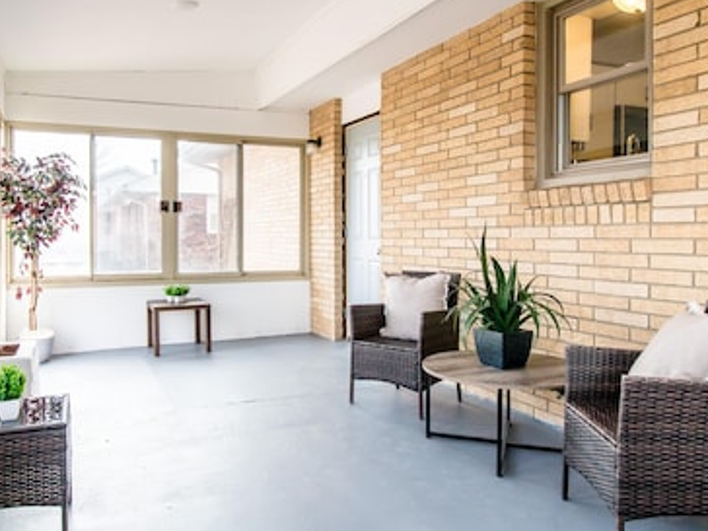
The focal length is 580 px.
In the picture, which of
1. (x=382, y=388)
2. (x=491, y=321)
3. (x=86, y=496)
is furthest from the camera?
(x=382, y=388)

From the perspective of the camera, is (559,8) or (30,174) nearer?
(559,8)

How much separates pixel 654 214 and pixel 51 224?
184 inches

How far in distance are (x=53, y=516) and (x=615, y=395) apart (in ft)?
8.25

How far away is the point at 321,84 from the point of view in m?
5.66

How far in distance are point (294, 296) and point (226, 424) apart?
134 inches

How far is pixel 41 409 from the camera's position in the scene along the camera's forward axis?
2378 millimetres

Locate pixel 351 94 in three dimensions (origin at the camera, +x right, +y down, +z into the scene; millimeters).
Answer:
(-52, -1841, 6187)

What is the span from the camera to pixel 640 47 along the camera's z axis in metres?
3.35

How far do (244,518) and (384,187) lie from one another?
3.53 m

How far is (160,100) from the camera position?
20.1 feet

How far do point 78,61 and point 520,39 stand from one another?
4103 mm

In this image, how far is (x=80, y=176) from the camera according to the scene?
5.78 metres

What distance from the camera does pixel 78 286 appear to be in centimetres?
578

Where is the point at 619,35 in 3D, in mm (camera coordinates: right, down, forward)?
(1529, -1342, 3496)

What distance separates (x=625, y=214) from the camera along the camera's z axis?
3.24 m

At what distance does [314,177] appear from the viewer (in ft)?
22.6

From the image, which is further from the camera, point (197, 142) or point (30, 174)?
point (197, 142)

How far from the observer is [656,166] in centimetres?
308

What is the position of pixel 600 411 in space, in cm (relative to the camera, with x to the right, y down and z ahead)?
(102, 61, 256)

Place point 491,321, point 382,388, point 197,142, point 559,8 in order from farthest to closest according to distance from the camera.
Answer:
1. point 197,142
2. point 382,388
3. point 559,8
4. point 491,321

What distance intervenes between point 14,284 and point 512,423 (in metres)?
4.77

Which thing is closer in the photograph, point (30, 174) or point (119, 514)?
point (119, 514)
